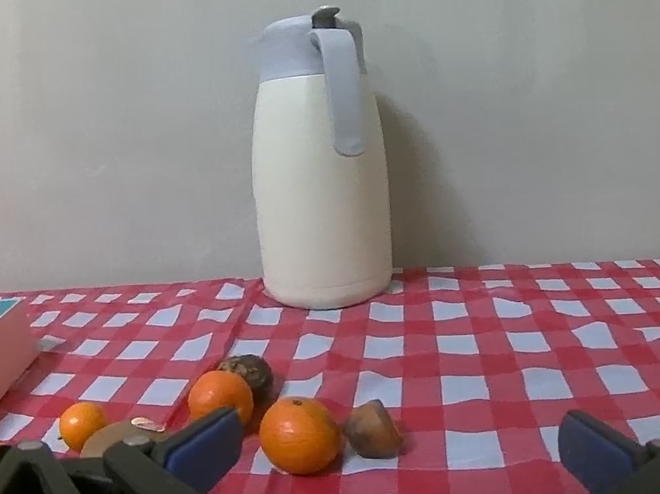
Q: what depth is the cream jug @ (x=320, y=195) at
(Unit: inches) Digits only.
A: 16.0
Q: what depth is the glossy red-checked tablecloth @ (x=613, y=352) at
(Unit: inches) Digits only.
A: 13.7
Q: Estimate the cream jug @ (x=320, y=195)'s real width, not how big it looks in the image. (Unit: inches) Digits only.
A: 4.8
